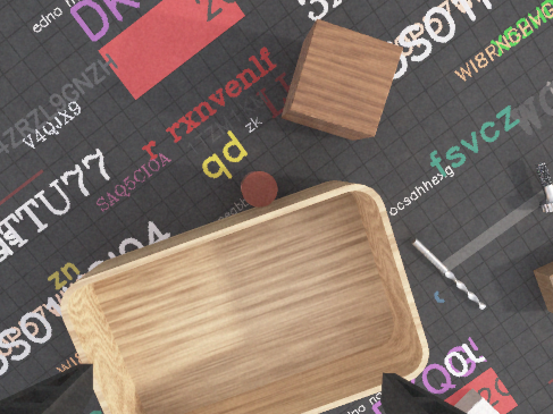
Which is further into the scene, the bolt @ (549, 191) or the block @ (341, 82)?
bolt
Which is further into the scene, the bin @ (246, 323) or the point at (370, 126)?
bin @ (246, 323)
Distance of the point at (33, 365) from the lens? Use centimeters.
29.5
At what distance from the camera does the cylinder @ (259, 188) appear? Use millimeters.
270
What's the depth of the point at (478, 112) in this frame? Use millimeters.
306
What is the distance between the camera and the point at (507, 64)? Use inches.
12.0
